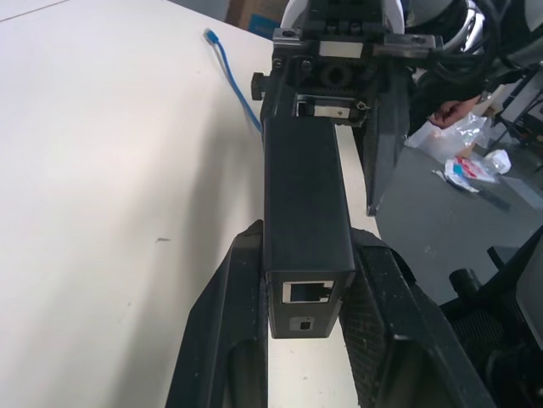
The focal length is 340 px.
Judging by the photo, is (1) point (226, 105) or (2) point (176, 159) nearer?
(2) point (176, 159)

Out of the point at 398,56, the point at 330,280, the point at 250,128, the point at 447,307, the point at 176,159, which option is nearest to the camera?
the point at 330,280

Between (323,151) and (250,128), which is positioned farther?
(250,128)

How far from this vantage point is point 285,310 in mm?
81

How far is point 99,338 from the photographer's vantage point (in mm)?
153

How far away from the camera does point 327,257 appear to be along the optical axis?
2.76 inches

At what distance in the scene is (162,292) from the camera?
0.180 meters

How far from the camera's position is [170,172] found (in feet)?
0.828

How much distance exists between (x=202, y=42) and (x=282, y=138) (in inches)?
17.48

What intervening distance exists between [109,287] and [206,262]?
5.6cm

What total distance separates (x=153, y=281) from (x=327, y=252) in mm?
139

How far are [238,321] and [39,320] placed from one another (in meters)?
0.137

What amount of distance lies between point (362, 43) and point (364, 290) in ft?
0.375

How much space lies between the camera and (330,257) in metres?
0.070

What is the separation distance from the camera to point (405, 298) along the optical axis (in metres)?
0.064

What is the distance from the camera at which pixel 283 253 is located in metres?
0.071

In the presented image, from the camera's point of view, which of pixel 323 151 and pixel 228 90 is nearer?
pixel 323 151

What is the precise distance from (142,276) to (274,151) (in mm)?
127

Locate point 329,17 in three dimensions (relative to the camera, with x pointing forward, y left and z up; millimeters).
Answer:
(142, -25, 80)

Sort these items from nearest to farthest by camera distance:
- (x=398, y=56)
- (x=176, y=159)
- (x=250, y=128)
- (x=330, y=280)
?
(x=330, y=280) < (x=398, y=56) < (x=176, y=159) < (x=250, y=128)

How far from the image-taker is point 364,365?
6.9 cm

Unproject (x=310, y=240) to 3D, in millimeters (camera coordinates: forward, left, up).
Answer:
(73, -8, -8)

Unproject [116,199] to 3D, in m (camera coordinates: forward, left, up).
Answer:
(0.215, 0.100, 0.004)
